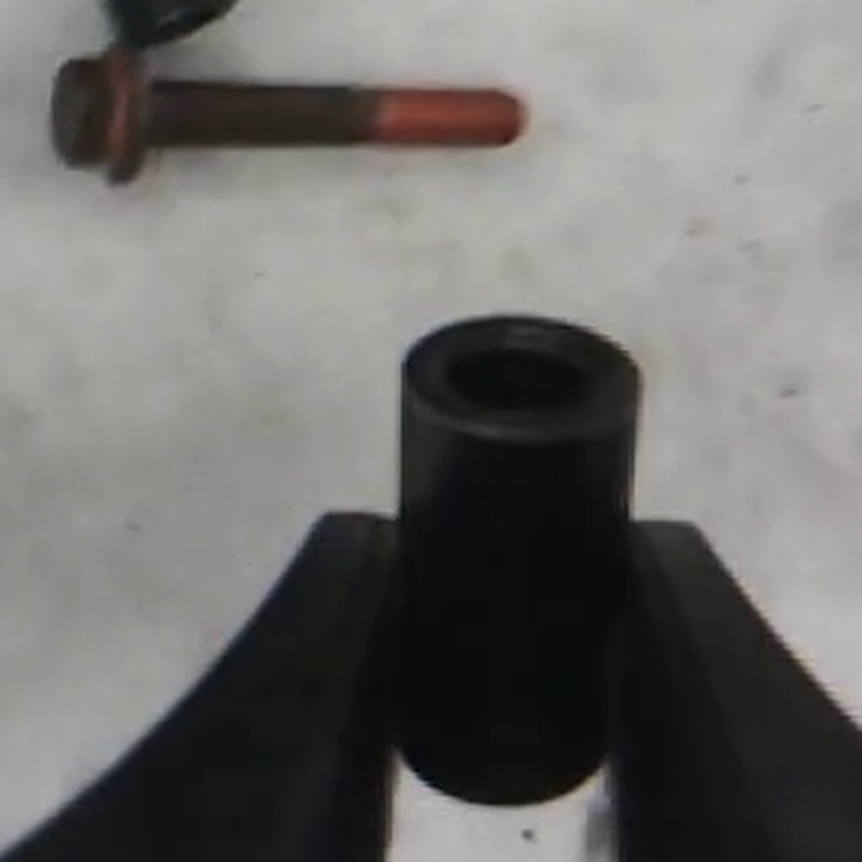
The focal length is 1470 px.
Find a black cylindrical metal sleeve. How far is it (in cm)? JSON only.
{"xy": [507, 447], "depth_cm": 10.1}
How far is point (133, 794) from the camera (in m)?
0.076
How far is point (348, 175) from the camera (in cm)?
22.6
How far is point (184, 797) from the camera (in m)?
0.076
